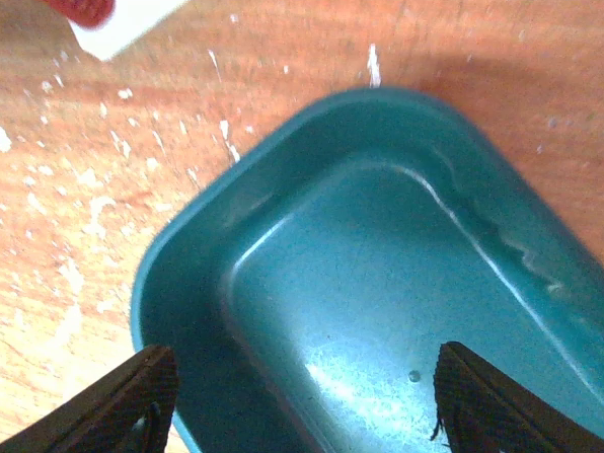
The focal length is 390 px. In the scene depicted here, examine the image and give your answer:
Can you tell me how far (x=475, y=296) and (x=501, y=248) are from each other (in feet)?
0.09

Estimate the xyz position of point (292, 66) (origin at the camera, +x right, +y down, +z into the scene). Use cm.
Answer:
(-0.5, -9.1, 22.2)

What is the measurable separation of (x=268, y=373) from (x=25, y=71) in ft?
0.85

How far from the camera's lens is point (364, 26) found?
21.3 cm

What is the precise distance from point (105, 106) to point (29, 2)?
99 millimetres

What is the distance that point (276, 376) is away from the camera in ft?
0.70

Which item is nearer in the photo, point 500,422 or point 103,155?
point 500,422

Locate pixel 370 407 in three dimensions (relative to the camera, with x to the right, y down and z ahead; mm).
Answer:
(36, 94, 203)

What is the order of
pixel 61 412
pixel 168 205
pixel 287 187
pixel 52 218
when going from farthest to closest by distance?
1. pixel 52 218
2. pixel 168 205
3. pixel 287 187
4. pixel 61 412

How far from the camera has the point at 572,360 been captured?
182mm

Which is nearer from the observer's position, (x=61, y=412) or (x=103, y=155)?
(x=61, y=412)

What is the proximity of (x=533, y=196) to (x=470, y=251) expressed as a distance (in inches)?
2.64

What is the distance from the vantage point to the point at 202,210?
0.530 ft

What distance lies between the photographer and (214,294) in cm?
21.9

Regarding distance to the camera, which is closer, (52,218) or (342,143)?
(342,143)

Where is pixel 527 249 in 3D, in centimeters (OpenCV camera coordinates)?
(9.3, 1.0, 16.1)

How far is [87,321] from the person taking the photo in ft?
0.82

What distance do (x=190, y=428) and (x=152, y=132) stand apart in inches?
6.69

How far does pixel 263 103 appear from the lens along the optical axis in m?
0.23

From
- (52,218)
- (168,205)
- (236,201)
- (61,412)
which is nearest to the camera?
(61,412)

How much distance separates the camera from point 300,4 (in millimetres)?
222

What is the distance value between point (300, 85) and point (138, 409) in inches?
7.37

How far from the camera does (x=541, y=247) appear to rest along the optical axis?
14.6cm
